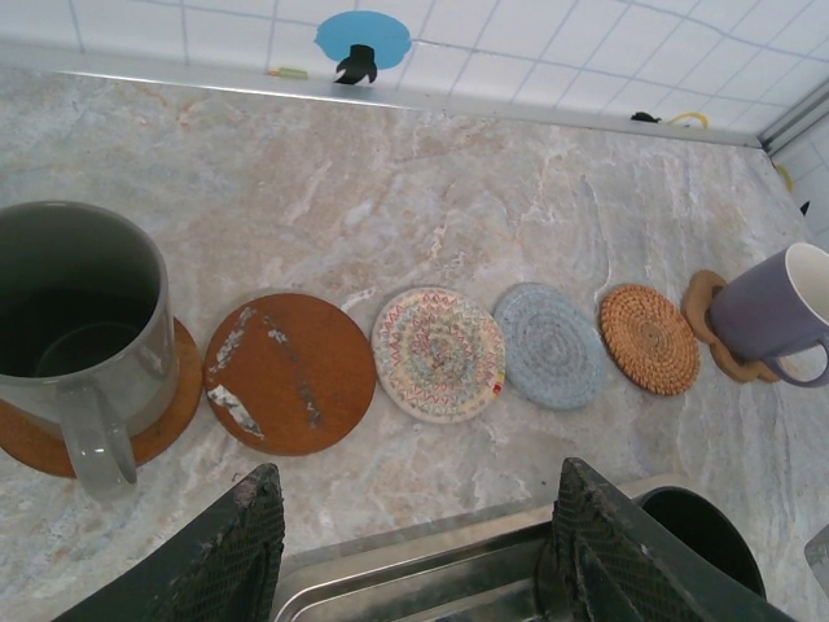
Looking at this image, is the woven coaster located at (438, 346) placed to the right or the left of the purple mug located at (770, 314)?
Left.
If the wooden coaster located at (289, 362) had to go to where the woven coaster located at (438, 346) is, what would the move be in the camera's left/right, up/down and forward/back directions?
Right 9.9 centimetres, up 0.7 centimetres, forward 4.8 centimetres.
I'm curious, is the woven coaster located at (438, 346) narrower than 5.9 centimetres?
No.
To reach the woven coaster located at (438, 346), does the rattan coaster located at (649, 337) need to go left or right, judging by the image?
Left.
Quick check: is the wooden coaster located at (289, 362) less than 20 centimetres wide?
Yes.
